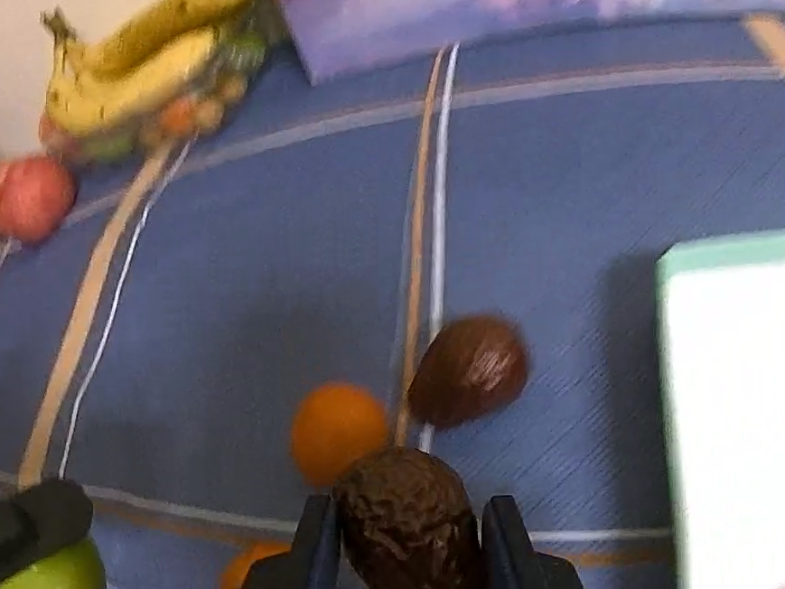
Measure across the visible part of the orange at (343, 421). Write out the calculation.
Actual size ≈ 3.3 cm
Opposite edges: (293, 457), (375, 399)
Size in the image = √((375 - 293)² + (457 - 399)²) = 100 px
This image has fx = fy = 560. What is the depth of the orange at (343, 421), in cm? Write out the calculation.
Distance from the camera = focal length · actual size / size in the image = 560 · 3.3 / 100 = 18.5 cm
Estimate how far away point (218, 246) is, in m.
0.283
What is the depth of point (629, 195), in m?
0.207
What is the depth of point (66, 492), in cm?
12.8
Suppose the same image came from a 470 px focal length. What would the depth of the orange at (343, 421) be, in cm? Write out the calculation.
Distance from the camera = focal length · actual size / size in the image = 470 · 3.3 / 100 = 15.5 cm
